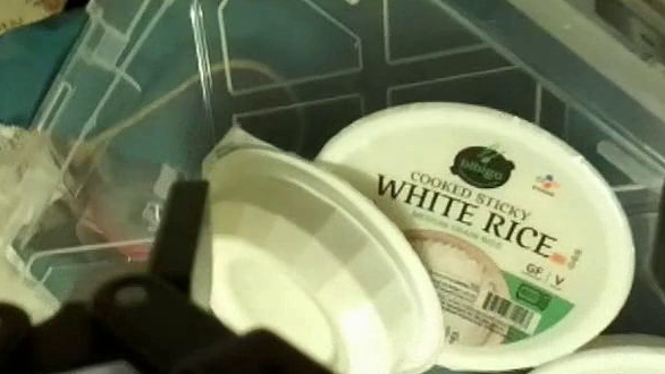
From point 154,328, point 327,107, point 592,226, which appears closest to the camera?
point 154,328

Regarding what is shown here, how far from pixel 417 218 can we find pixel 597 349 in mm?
97

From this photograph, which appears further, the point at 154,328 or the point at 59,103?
the point at 59,103

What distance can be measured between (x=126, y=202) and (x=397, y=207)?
0.582 feet

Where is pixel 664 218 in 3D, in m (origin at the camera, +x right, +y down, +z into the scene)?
(0.063, 0.006, 0.164)

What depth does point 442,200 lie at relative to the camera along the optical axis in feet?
1.173

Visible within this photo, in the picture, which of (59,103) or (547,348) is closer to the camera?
(547,348)

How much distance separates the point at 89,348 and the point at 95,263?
408 mm

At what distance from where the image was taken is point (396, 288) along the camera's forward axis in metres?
0.353

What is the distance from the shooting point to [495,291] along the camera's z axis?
37.1cm

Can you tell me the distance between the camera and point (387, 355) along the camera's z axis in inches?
14.19

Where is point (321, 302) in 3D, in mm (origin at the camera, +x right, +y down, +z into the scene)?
(-5, 47, 351)

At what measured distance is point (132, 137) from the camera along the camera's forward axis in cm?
43.9

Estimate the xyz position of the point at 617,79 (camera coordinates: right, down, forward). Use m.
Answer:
(0.117, -0.045, 0.347)

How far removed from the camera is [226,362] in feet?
0.312

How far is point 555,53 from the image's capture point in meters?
0.347

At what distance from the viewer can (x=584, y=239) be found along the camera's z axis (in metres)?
0.341

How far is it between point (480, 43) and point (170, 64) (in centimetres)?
15.0

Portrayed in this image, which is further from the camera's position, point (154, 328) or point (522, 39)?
point (522, 39)

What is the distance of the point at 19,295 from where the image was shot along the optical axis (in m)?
0.537

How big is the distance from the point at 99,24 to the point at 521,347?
24.6 cm

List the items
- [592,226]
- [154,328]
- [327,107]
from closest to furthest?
1. [154,328]
2. [592,226]
3. [327,107]

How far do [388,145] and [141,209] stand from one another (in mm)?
181
